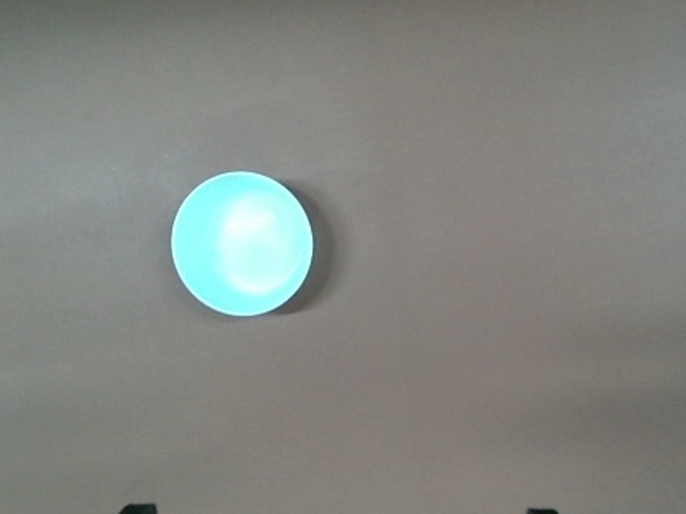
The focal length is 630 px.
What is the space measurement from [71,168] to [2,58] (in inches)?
4.60

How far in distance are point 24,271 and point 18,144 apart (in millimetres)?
117

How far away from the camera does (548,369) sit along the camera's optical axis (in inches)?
21.28

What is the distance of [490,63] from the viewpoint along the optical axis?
0.54 meters

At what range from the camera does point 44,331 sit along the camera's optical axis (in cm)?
60.4

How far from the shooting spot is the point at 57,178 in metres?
0.60

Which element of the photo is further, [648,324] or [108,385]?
[108,385]

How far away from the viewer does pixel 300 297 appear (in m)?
0.57

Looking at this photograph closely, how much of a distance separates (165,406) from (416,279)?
0.26m

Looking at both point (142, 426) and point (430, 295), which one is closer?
point (430, 295)

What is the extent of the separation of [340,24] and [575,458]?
0.44 metres

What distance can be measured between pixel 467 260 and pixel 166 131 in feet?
0.97

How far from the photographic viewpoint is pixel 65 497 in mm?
606

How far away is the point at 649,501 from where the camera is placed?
0.53 metres

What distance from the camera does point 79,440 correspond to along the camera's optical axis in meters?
0.60

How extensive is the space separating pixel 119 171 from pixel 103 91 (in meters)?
0.07

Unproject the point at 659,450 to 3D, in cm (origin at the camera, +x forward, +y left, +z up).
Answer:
(52.9, -28.4, -17.3)

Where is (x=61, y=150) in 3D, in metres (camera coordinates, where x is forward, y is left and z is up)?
(0.596, 0.256, 0.096)

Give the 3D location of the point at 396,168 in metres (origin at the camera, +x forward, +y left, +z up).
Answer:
(0.554, -0.048, 0.078)

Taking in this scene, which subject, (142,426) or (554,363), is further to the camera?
(142,426)

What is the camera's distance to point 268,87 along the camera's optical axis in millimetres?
568
